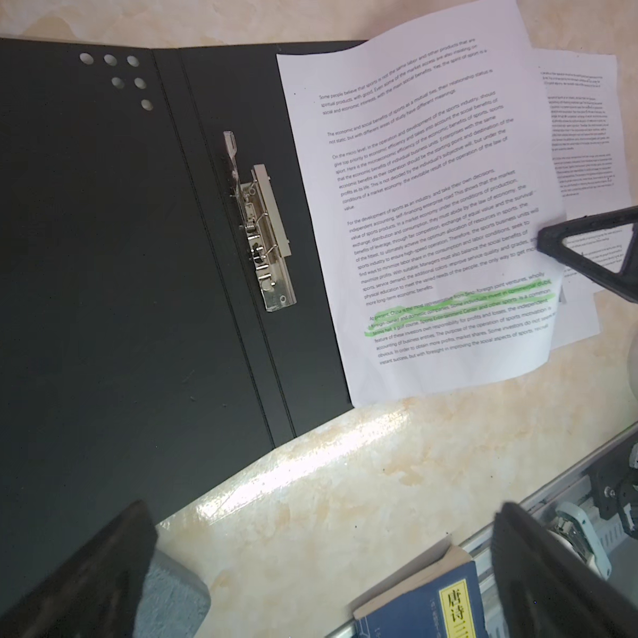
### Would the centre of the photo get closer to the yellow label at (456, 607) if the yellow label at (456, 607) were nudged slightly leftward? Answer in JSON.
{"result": "yes"}

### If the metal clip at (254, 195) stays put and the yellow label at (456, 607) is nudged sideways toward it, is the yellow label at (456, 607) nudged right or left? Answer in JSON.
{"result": "left"}

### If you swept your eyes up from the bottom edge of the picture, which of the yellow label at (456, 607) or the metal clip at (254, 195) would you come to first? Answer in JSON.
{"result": "the yellow label"}

